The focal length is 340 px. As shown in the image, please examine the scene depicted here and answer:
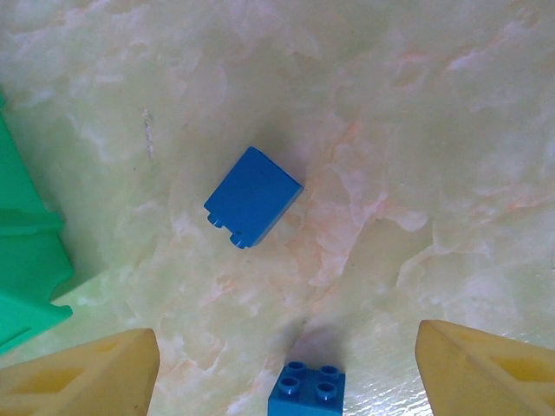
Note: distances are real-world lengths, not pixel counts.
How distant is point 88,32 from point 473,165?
0.227 meters

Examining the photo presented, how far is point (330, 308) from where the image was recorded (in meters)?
0.168

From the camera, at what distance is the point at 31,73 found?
210mm

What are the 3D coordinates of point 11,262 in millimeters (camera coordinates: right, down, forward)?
(-131, 26, 163)

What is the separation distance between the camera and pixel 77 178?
0.202 metres

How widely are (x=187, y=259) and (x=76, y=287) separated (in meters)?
0.077

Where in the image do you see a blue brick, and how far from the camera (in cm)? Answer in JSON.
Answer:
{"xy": [253, 198], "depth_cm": 16.2}

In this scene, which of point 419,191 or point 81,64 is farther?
point 81,64

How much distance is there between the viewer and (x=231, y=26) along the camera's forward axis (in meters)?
0.180

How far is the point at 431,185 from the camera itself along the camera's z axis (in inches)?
6.21

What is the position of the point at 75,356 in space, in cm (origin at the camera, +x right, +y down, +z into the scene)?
(-4.5, 3.3, 7.4)

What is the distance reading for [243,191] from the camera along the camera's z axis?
0.535ft

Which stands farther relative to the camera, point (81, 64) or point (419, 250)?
point (81, 64)

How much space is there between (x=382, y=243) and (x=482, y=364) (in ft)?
0.324

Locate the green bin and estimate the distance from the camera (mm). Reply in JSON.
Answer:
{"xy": [26, 252], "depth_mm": 175}

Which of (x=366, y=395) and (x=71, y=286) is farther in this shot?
(x=71, y=286)

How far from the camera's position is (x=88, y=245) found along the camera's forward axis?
0.658 ft

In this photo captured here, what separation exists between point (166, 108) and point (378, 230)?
0.132m

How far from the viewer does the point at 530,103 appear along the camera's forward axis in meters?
0.148
